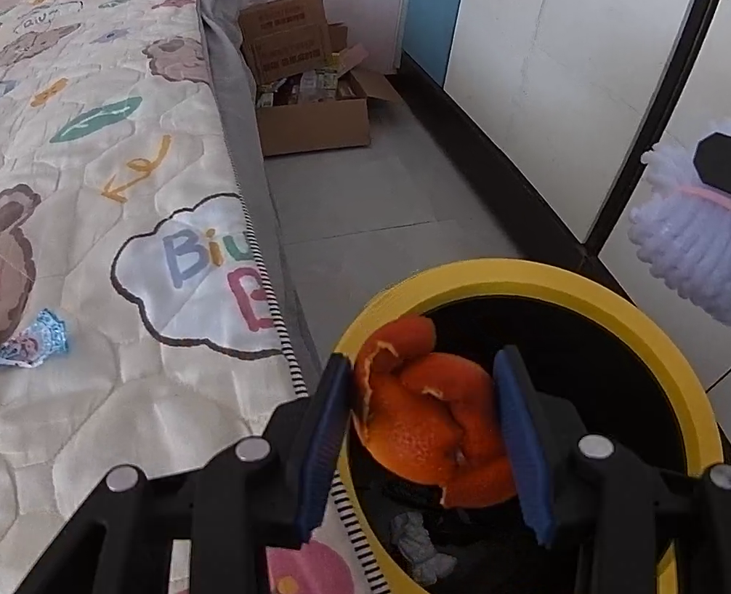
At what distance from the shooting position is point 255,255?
29.0 cm

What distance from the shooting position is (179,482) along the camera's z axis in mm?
79

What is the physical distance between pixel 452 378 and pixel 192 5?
86.6cm

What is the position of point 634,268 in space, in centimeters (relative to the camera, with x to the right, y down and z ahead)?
(51.1, -4.6, 74.1)

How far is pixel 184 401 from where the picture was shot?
8.36 inches

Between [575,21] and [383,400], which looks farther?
[575,21]

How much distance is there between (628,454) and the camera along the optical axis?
71 millimetres

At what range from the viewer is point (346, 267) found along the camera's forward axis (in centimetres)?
105.9

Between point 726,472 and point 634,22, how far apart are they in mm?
816

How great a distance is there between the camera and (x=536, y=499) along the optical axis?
0.072 m

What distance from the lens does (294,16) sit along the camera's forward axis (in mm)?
1112

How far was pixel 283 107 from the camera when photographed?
4.080 ft

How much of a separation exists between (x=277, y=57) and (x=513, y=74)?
0.710 metres

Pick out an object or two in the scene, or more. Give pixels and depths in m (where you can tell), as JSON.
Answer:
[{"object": "small blue wrapper", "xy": [33, 345]}, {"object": "curled orange peel", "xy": [433, 422], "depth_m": 0.109}, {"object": "bear-print quilt", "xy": [59, 167], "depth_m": 0.326}, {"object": "open cardboard box", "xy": [313, 116], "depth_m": 1.286}]

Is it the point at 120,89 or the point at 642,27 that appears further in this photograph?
the point at 642,27

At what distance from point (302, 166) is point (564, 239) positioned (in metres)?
0.790

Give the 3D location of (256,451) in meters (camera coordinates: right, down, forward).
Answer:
(-0.021, 0.030, 0.081)

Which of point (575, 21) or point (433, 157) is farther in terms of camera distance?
point (433, 157)
